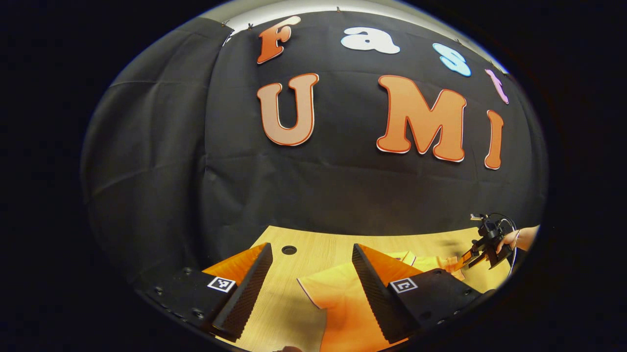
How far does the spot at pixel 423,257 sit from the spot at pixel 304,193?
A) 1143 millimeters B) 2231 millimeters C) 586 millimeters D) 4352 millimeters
C

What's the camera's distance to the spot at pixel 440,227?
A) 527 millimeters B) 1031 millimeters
A

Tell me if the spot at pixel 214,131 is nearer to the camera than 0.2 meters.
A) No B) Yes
A

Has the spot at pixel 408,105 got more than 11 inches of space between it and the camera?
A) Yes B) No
A

